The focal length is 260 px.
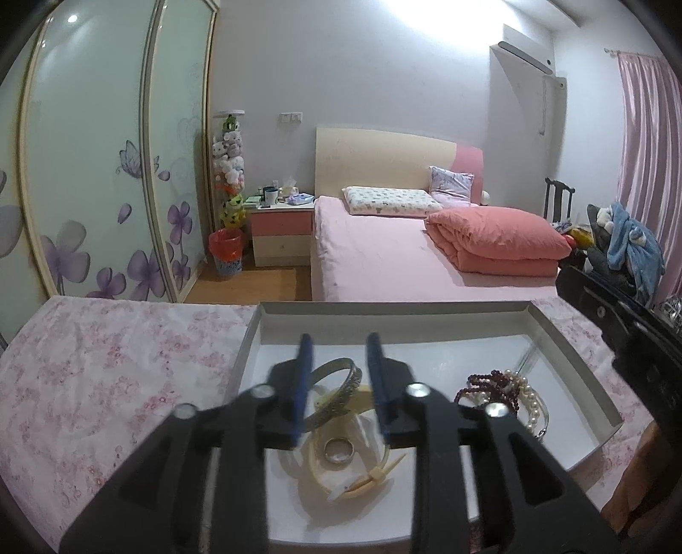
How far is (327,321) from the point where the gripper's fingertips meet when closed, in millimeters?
121

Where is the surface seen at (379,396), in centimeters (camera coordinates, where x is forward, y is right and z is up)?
(8.0, 1.3, -3.9)

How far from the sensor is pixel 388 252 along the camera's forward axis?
3.901ft

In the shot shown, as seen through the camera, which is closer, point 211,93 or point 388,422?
point 388,422

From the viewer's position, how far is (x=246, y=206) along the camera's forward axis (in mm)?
1725

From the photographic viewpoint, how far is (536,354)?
0.228m

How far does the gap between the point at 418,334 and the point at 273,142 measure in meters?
1.967

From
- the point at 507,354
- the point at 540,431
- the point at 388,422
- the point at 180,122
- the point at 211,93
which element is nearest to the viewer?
the point at 388,422

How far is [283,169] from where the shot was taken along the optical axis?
6.205 feet

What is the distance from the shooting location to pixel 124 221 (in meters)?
0.882

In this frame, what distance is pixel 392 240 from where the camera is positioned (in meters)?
1.313

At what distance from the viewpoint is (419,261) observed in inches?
44.50

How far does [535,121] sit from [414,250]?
7.590 ft

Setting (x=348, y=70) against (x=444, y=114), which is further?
(x=444, y=114)

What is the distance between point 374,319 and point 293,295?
4.588 ft

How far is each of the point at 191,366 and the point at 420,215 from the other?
166.0 centimetres

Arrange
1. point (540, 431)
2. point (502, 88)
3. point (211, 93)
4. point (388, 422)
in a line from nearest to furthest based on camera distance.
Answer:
point (388, 422), point (540, 431), point (211, 93), point (502, 88)

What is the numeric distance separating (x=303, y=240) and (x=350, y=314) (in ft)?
5.287

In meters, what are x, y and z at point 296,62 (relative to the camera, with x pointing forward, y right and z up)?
(1.475, -0.335, 1.650)

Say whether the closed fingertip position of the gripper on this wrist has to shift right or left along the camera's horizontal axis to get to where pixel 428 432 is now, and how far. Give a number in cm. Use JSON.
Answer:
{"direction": "right", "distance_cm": 2.3}

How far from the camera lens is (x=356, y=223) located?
4.897 feet

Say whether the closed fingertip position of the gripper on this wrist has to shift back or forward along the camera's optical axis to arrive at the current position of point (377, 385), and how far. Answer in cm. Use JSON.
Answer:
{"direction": "back", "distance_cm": 4.5}

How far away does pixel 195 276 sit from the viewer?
65.97 inches

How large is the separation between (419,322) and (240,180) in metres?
1.851

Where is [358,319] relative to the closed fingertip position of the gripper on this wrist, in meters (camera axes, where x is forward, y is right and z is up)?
(0.123, 0.018, -0.006)

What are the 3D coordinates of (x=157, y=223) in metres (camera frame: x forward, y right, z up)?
(1.132, -0.978, 0.291)
